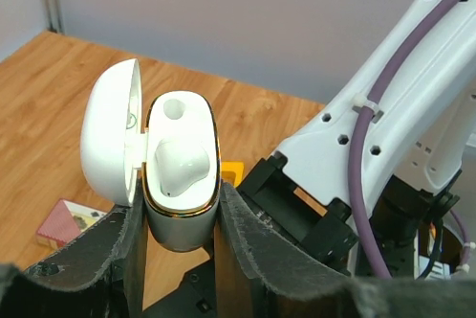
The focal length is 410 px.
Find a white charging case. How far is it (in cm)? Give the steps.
Location: (119, 141)
Edges: (84, 116), (218, 191)
Span in pixels = √((218 - 84)² + (191 - 116)²) = 154 px
Real span ≈ 4.2 cm
Distance from the camera = focal length · real span / span in pixels = 410 · 4.2 / 154 = 11.2 cm
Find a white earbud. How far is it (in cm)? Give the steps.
Location: (181, 154)
Edges: (156, 170), (209, 159)
Span in pixels = √((209 - 156)² + (170 - 159)²) = 54 px
Real span ≈ 1.5 cm
Distance from the camera = focal length · real span / span in pixels = 410 · 1.5 / 54 = 11.4 cm
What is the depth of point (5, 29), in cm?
85.6
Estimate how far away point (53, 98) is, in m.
0.771
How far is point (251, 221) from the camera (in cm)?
10.5
